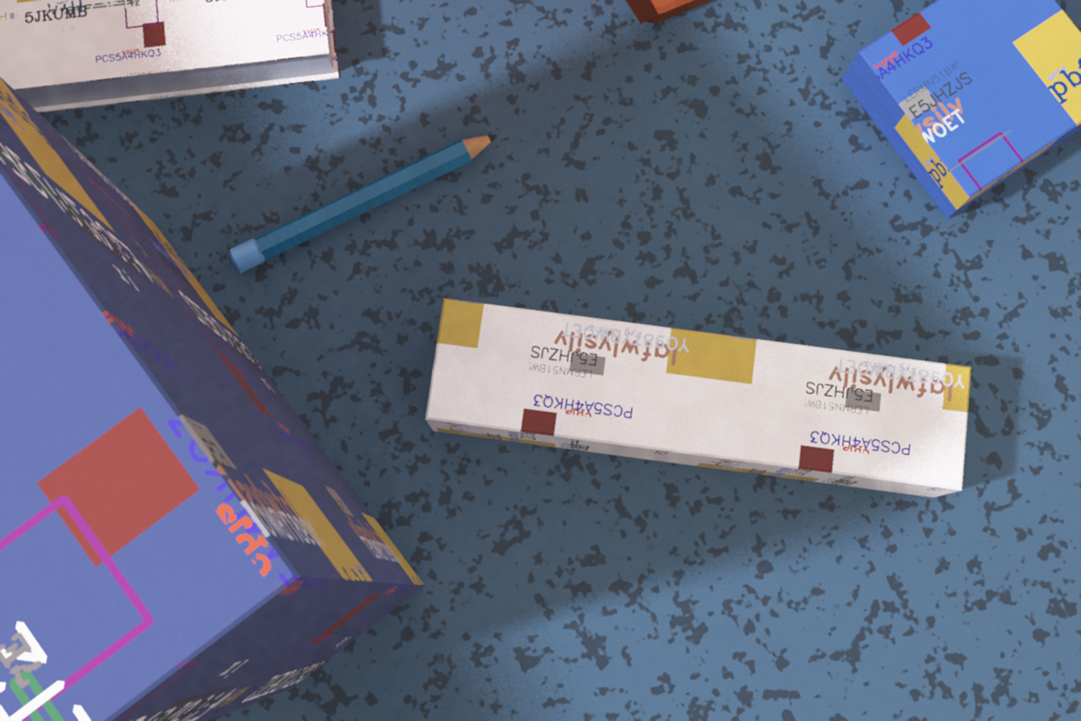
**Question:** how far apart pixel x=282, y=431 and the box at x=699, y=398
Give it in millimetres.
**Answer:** Approx. 152 millimeters.

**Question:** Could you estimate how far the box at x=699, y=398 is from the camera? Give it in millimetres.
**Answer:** Approx. 463 millimeters.

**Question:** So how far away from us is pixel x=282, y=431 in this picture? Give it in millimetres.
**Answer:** Approx. 398 millimeters.

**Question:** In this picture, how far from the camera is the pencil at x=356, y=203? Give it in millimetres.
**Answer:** Approx. 504 millimeters.

